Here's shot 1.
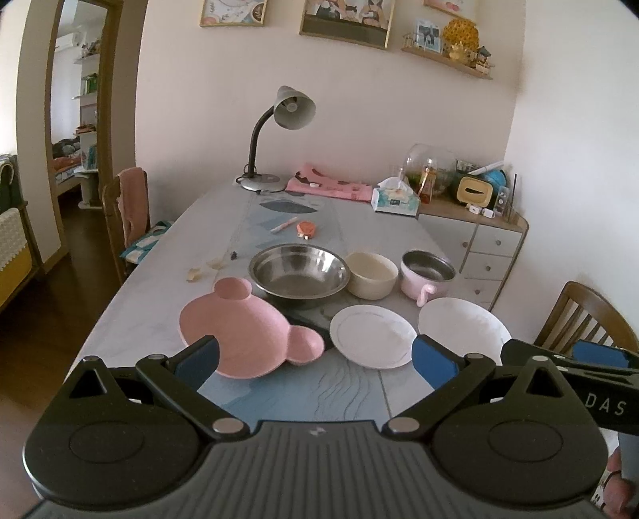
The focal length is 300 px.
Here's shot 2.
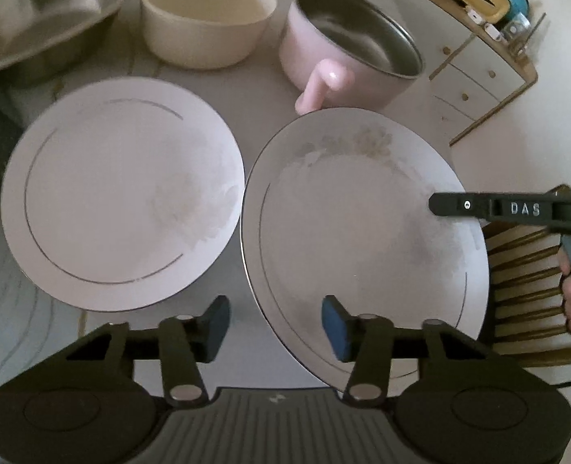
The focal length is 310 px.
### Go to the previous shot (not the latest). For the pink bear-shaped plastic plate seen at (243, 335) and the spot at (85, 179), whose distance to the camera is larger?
the spot at (85, 179)

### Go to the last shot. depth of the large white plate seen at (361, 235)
20.6cm

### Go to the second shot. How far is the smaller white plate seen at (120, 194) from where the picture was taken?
16.6cm

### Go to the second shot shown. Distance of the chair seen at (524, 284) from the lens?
64.8cm

